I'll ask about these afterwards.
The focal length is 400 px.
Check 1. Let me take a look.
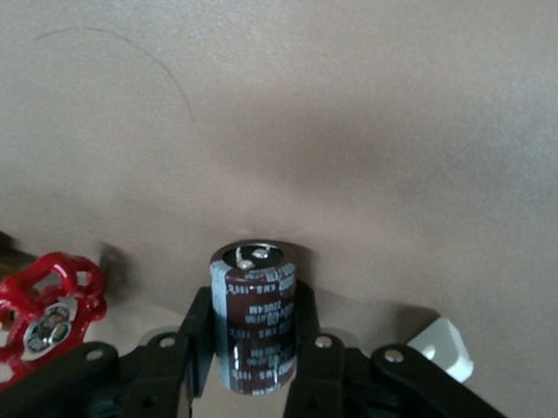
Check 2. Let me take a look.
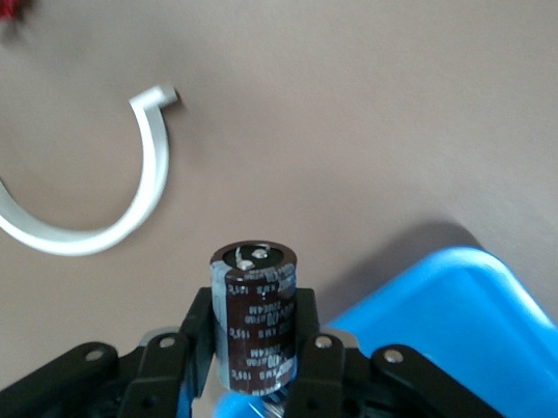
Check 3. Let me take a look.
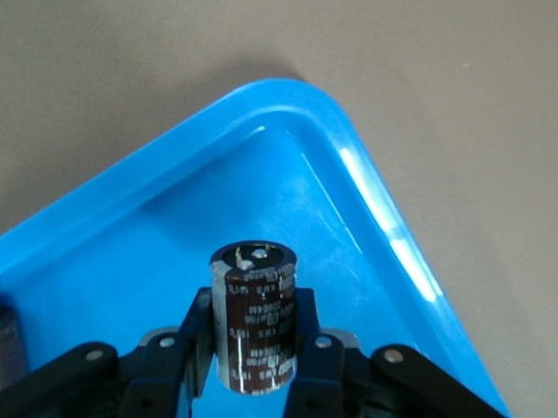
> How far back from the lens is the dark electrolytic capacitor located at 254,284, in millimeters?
126 mm.
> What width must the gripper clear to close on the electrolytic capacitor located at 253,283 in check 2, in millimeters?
26 mm.
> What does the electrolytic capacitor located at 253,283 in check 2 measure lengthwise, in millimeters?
51 mm.
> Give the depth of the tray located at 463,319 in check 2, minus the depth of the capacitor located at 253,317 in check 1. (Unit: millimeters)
176 mm.
